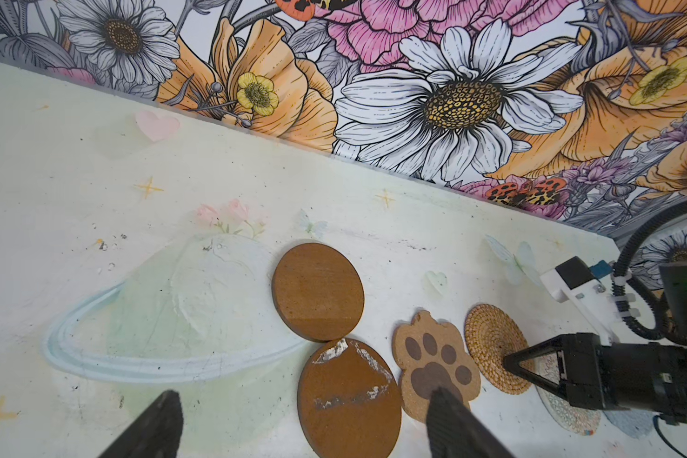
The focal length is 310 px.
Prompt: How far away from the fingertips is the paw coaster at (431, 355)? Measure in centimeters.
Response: 32.3 cm

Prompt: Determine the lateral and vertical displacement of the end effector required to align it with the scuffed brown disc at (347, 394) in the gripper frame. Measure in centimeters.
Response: Right 4.2 cm, down 18.5 cm

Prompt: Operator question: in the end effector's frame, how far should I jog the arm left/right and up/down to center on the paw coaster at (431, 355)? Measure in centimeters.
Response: Right 15.0 cm, down 20.1 cm

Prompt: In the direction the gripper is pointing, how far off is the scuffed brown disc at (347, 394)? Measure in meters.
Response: 0.145 m

